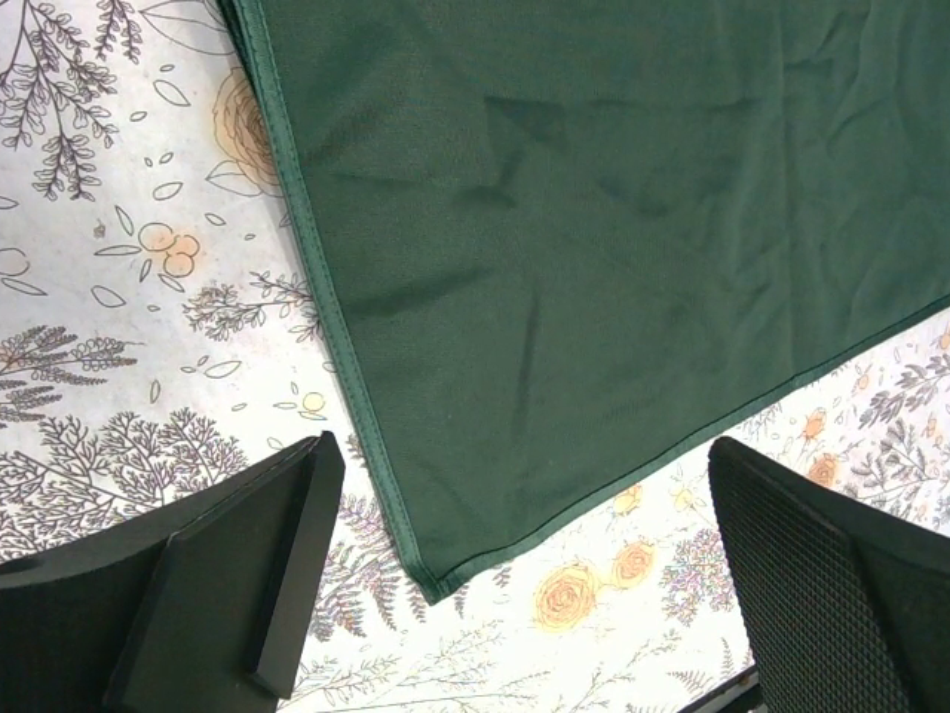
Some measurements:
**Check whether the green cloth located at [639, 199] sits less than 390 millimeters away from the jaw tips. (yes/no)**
Yes

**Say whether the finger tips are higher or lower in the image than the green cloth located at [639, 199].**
Lower

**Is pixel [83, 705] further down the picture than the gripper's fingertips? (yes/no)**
Yes

